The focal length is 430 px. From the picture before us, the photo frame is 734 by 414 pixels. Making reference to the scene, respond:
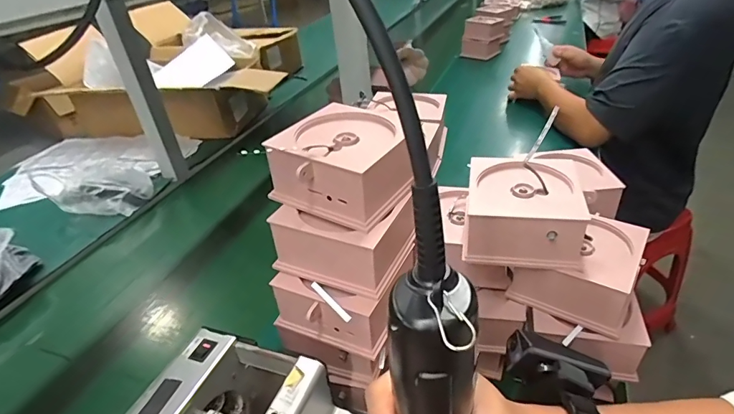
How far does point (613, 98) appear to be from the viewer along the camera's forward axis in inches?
31.41

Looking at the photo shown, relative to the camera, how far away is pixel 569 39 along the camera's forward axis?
1494 millimetres

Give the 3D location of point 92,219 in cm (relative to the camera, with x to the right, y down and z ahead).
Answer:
(-49.9, 2.4, 82.2)

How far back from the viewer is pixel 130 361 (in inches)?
26.74

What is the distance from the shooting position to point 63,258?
2.470 ft

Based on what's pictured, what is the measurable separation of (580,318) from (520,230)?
0.11 m

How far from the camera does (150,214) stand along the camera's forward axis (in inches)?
34.30

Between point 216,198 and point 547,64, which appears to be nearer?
point 216,198

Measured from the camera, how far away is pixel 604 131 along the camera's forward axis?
84.8cm

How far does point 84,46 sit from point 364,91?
82.2 cm

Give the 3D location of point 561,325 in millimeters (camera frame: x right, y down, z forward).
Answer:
(186, 113, 391)

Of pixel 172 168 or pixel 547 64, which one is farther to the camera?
pixel 547 64

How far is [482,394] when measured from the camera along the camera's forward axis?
22.9 centimetres

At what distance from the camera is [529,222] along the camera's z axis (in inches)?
14.24

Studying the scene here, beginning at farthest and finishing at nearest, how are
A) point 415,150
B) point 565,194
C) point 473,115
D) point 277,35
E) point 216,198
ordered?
1. point 473,115
2. point 277,35
3. point 216,198
4. point 565,194
5. point 415,150

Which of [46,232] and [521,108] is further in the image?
[521,108]

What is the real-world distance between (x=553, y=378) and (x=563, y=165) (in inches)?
12.76

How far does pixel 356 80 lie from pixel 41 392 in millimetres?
628

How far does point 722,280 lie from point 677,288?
0.46 metres

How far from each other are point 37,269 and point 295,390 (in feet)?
1.96

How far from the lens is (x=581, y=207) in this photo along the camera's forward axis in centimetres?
36.4

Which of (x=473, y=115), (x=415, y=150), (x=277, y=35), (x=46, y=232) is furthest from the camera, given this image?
(x=473, y=115)

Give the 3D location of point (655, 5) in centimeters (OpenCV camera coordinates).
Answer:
(54.5, -37.9, 78.4)
